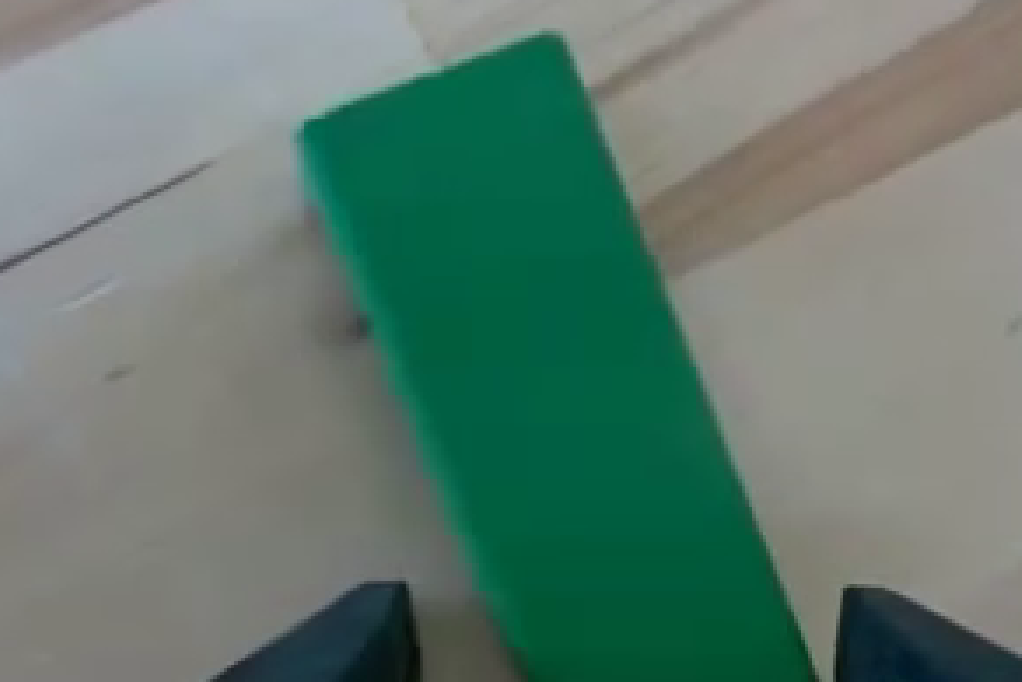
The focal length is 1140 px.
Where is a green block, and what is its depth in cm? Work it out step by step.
Location: (463, 169)
Edge pixels: (457, 523), (712, 416)
Size in pixels = sqrt((712 - 457)^2 + (523 - 416)^2) = 277 px
Actual size ≈ 2.3 cm
Depth = focal length * actual size / size in pixels = 1140 * 2.3 / 277 = 9.5 cm
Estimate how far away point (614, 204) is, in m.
0.09
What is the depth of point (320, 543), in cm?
10.5
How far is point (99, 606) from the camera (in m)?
0.10
